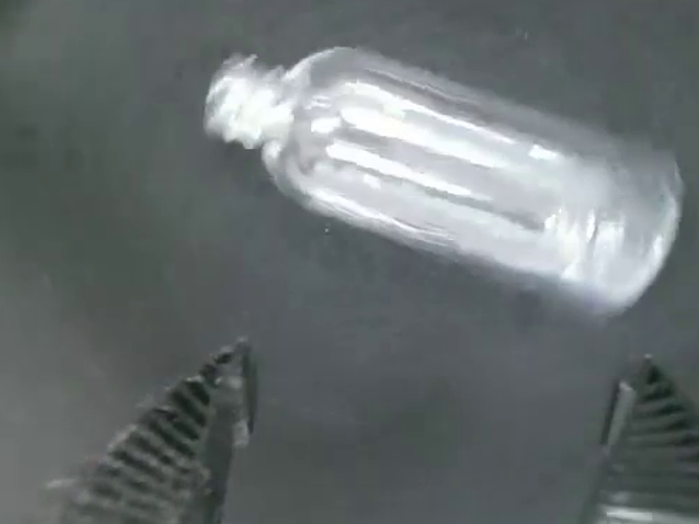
Kindly provide the distance between the point at <516, 98> and the point at <30, 46>.
A: 6.7cm
B: 28.0cm
C: 13.7cm
D: 3.3cm
C
Range to the point at <257, 188>?
A: 43.0cm
B: 20.0cm
C: 29.3cm
B
Now find how far the point at <317, 266> is from the point at <250, 189>.
A: 1.9cm
B: 10.1cm
C: 3.3cm
D: 5.8cm
C
which one is more distant the point at <67, 54> or the point at <317, 266>
A: the point at <317, 266>
B: the point at <67, 54>
A
